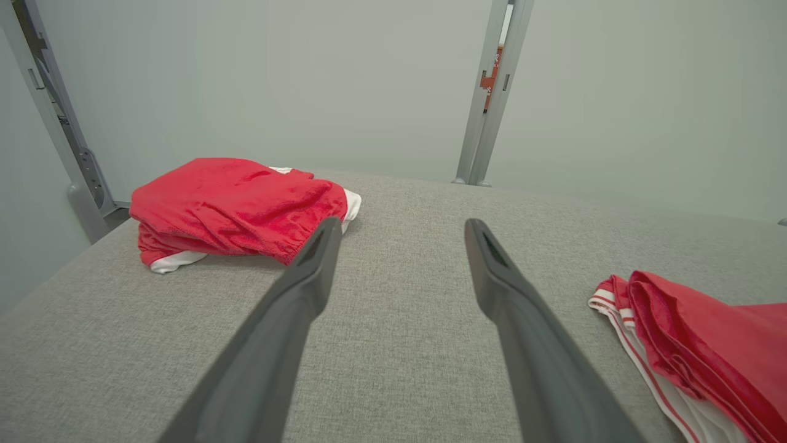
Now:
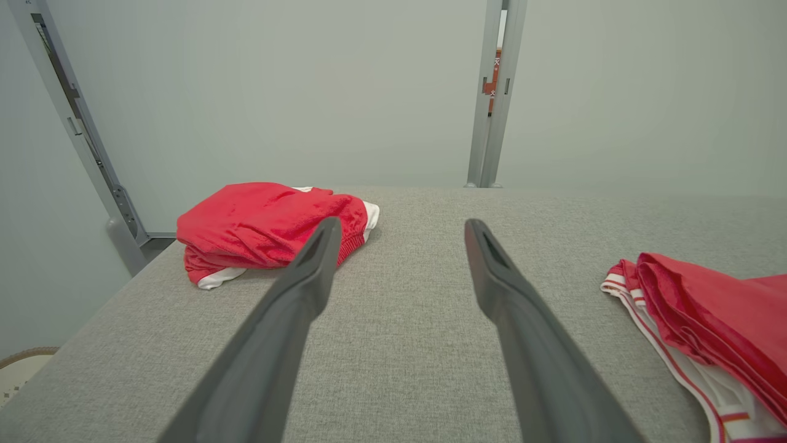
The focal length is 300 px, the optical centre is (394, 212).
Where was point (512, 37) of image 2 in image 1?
[515, 34]
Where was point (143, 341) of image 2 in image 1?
[80, 327]
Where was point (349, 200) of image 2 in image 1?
[329, 187]
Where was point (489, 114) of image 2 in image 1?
[485, 111]
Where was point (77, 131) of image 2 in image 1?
[39, 85]
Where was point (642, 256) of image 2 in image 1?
[635, 274]
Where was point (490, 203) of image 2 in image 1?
[479, 203]
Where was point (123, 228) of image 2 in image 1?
[85, 195]
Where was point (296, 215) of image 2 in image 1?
[267, 199]
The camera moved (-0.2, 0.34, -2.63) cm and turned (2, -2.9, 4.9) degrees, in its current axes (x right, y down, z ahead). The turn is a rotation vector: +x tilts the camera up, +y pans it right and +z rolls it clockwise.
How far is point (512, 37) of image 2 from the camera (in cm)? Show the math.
Same point in image 1: (515, 34)
Lens distortion: small
Corrected for the turn = (515, 34) rotated by (-2, 2.9, -4.9) degrees = (515, 34)
Parallax in x = 515 - 512 = 3 px, too small to triangulate
Depth by eye ≈ 63.9 cm
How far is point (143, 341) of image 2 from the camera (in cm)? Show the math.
Same point in image 1: (80, 327)
Lens distortion: too large to triangulate
Depth by eye ≈ 23.9 cm
